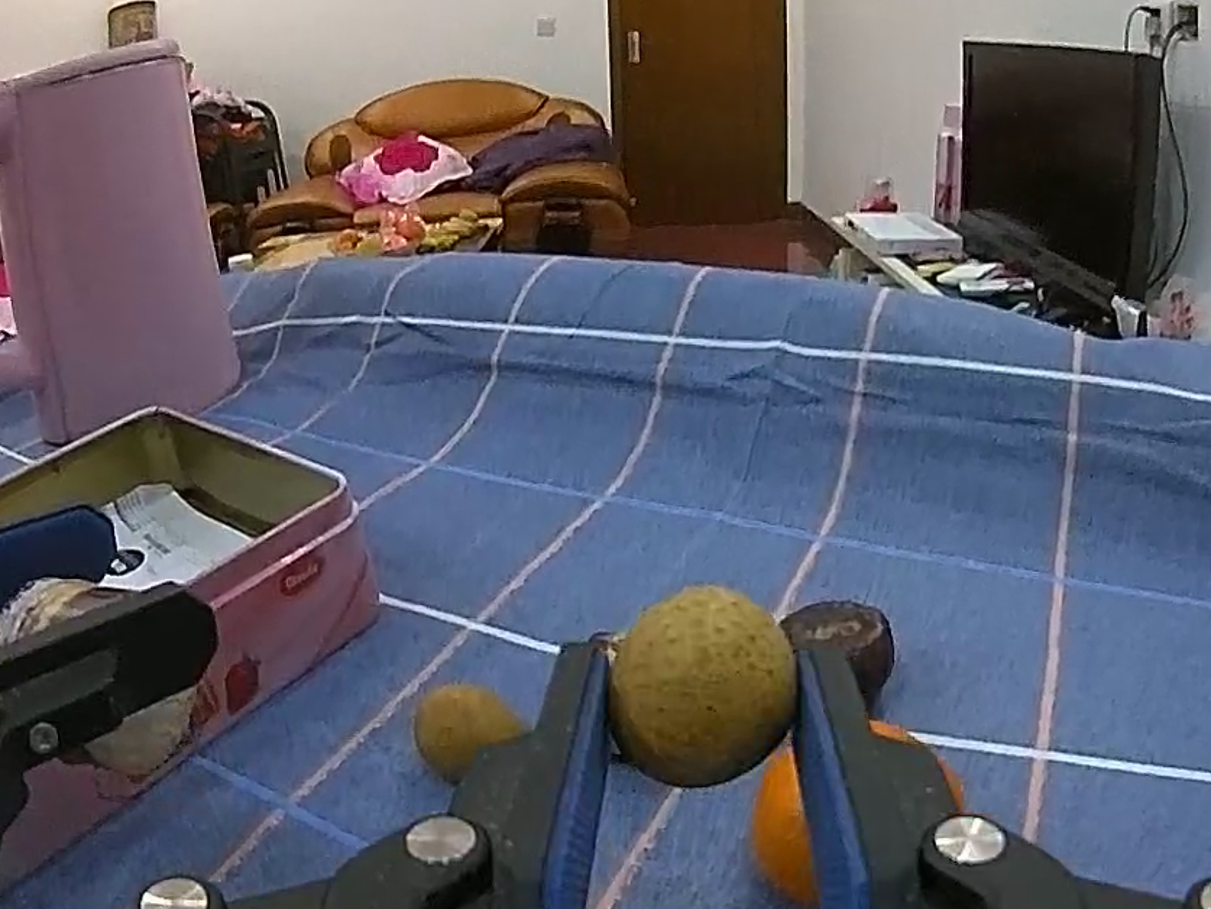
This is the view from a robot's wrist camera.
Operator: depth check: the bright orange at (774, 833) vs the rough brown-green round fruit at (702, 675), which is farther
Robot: bright orange
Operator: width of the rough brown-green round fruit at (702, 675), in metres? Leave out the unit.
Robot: 0.024
